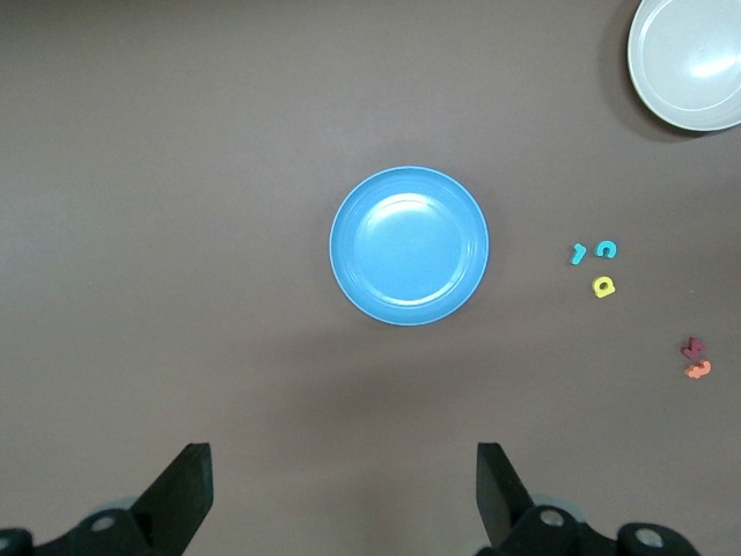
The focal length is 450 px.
Looking at the blue plate at (408, 238), how wide is it in cm?

19.7cm

What's the camera's distance to the blue plate at (408, 238) in cm?

57.2cm

